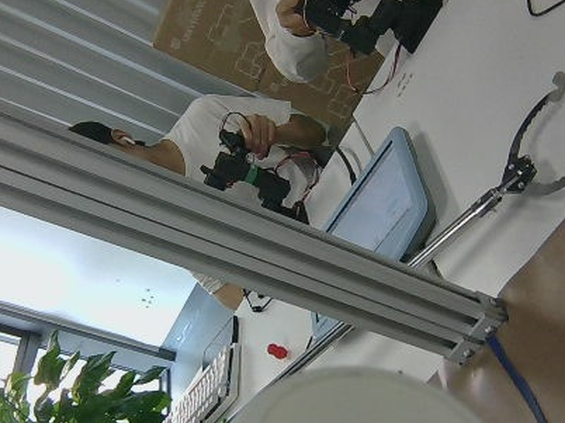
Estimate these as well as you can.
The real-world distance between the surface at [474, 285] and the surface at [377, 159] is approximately 31.4 centimetres.
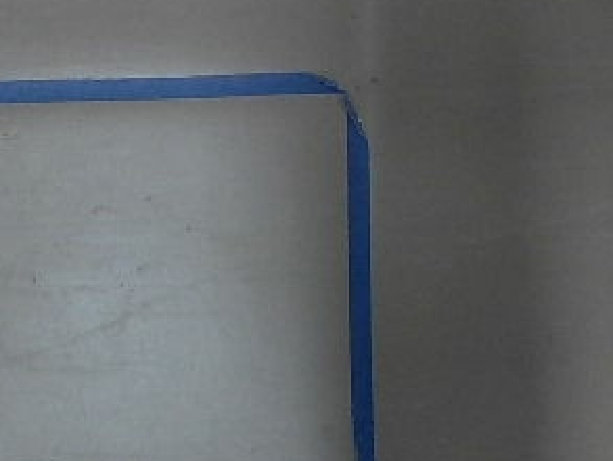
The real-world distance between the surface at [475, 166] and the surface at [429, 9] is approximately 7.4 centimetres.
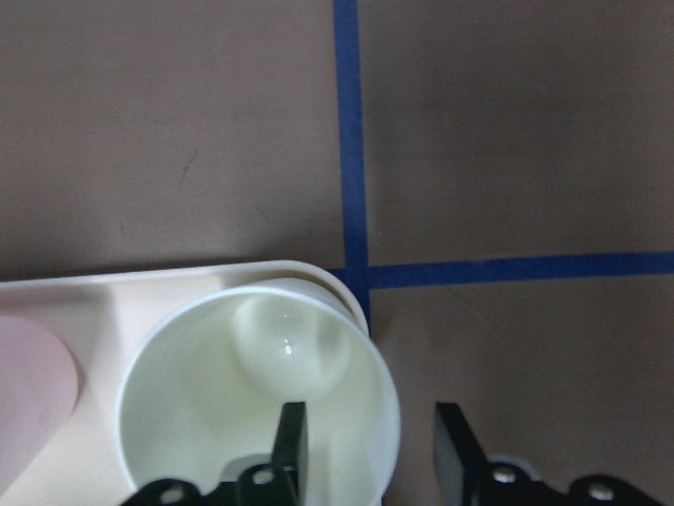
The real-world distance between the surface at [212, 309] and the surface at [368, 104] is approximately 10.4 centimetres.
